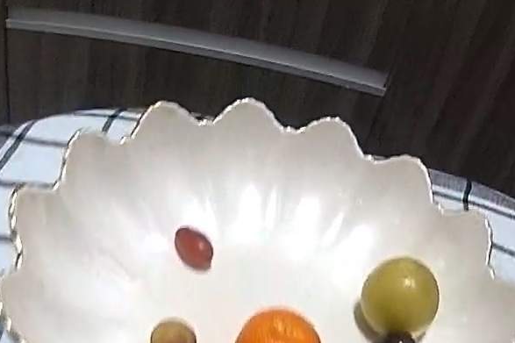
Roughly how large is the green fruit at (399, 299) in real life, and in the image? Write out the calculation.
Actual size: about 4.2 cm
Endpoints: (399, 257), (399, 332)
Size in pixels = 332 - 257 = 75 px
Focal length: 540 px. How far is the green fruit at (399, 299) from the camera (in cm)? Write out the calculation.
Distance from the camera = focal length * actual size / size in pixels = 540 * 4.2 / 75 = 30.2 cm
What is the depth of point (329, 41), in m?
0.710
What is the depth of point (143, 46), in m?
0.754
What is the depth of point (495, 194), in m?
0.442
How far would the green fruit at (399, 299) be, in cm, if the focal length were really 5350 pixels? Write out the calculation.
Distance from the camera = focal length * actual size / size in pixels = 5350 * 4.2 / 75 = 299.6 cm
